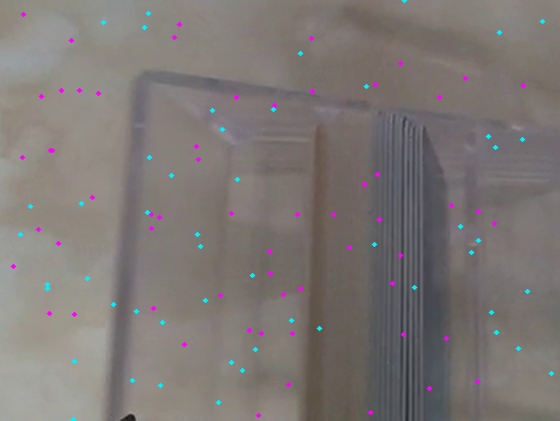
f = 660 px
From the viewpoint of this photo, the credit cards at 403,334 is 17.6 cm away.
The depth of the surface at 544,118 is 19.2 cm.
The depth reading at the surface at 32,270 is 17.9 cm.
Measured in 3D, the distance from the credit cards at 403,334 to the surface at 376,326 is 0.8 cm.
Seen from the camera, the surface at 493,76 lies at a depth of 19.4 cm.
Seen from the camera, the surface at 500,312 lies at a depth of 18.1 cm.
